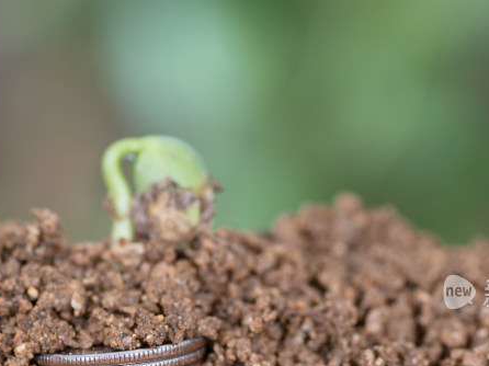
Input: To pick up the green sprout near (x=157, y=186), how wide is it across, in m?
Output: 0.018
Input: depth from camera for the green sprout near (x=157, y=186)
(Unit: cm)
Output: 14.4
